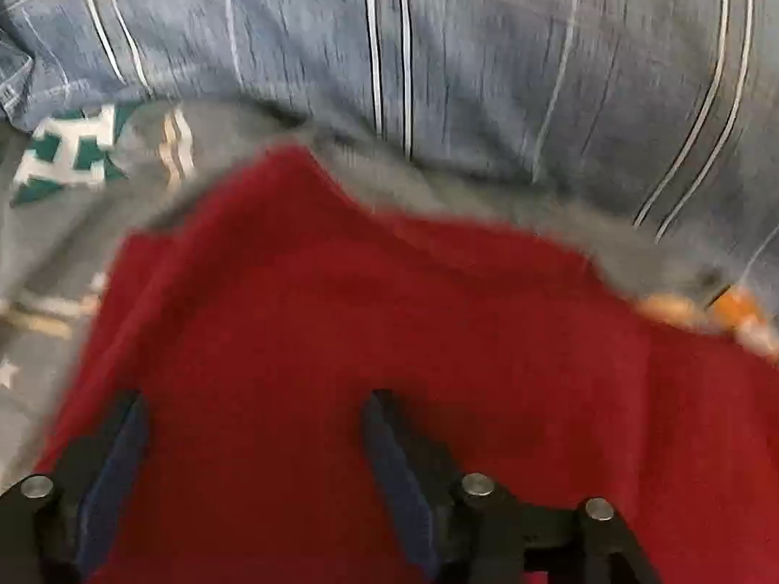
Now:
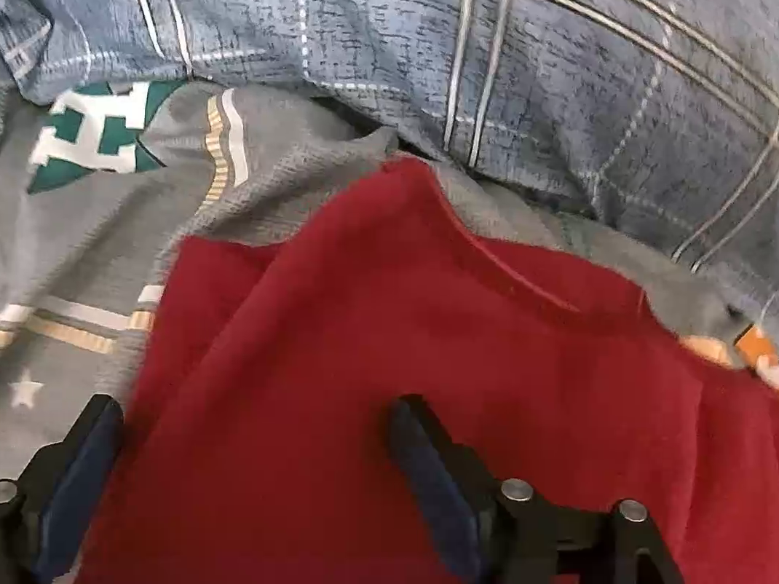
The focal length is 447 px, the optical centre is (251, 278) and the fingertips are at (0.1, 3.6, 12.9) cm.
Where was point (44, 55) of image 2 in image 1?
[29, 88]
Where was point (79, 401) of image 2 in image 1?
[46, 381]
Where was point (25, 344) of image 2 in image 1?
[4, 333]
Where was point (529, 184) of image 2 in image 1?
[469, 163]
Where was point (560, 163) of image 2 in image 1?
[494, 139]
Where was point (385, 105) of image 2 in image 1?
[317, 102]
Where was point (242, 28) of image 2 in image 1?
[182, 47]
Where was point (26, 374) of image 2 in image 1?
[5, 359]
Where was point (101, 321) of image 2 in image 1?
[66, 311]
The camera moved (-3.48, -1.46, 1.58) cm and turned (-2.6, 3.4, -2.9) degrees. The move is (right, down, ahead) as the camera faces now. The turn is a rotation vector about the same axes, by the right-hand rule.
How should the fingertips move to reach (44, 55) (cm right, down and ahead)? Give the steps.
Same point in image 1: (29, 88)
Lens distortion: too large to triangulate
Estimated depth: about 23.7 cm
Right of the camera: about -13.2 cm
Down from the camera: about -14.2 cm
Offset = (right, down, depth) - fingertips = (-13.2, -14.2, 23.7) - (0.1, 3.6, 12.9) = (-13.3, -17.8, 10.8) cm
Between the fingers? no
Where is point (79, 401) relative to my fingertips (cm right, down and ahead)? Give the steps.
Same point in image 1: (46, 381)
Lens distortion: too large to triangulate
Estimated depth: about 14.8 cm
Right of the camera: about -6.2 cm
Down from the camera: about 4.4 cm
Offset = (right, down, depth) - fingertips = (-6.2, 4.4, 14.8) - (0.1, 3.6, 12.9) = (-6.3, 0.8, 1.9) cm
Between the fingers? no
